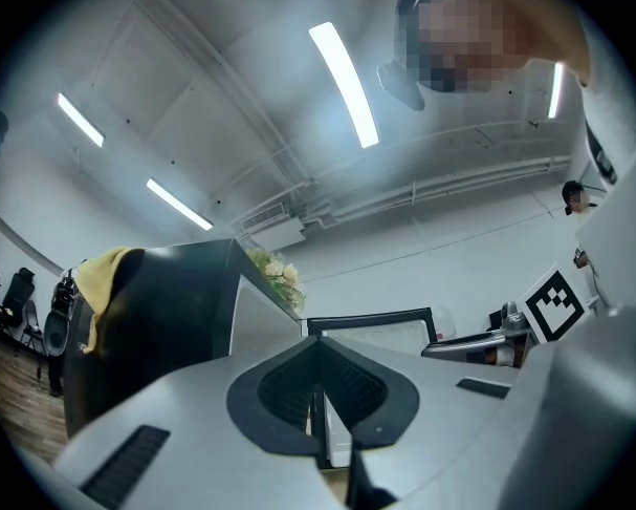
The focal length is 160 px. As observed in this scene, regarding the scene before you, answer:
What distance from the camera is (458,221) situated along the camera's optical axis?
6.090ft

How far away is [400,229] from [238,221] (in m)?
2.93

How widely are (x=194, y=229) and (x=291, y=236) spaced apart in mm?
2225

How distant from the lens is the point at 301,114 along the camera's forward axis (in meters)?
1.61

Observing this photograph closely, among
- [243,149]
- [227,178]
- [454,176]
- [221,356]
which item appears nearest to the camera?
[221,356]

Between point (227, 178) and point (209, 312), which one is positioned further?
point (227, 178)

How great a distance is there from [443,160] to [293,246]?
314.4cm

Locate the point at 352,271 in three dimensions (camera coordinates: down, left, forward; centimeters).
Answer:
(24.6, -52.3, 233.5)

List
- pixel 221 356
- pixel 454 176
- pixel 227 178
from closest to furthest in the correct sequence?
pixel 221 356
pixel 454 176
pixel 227 178

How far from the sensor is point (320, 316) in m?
2.23

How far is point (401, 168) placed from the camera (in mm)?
2173

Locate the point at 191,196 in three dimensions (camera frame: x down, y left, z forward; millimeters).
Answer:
(-1076, 2329, 2370)

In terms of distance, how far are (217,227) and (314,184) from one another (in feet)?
7.85

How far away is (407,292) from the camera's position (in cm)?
183.6

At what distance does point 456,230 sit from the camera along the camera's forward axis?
1.83m

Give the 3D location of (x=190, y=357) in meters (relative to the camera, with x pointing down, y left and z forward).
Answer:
(0.070, 0.090, 0.080)

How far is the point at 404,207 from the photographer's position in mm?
2392

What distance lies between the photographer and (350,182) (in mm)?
2408

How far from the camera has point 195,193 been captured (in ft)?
7.67

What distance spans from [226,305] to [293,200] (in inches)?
101.17

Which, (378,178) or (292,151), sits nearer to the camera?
(292,151)

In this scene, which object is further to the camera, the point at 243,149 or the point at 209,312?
the point at 243,149

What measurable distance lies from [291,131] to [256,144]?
499 mm
